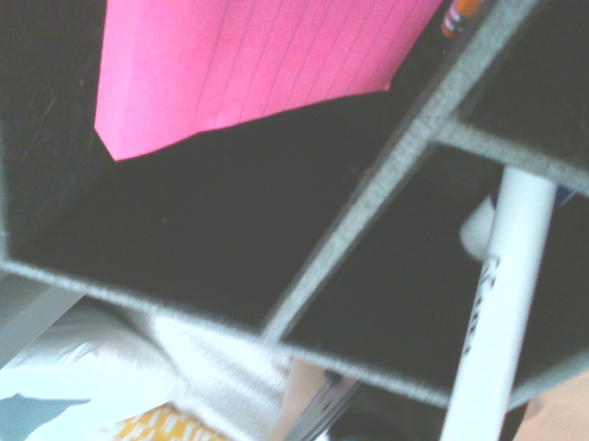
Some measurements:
Point (380, 342) lies at roughly 170 millimetres from the camera.
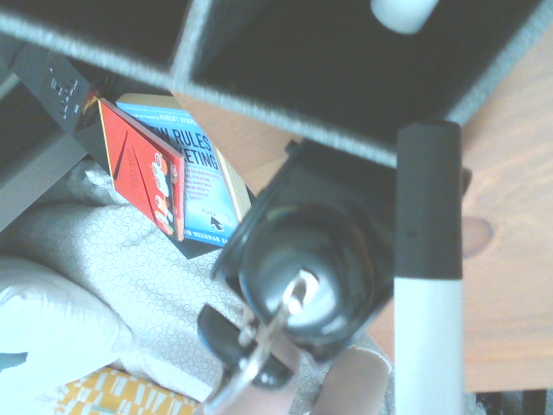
Point (226, 124) lies at roughly 295 millimetres from the camera.
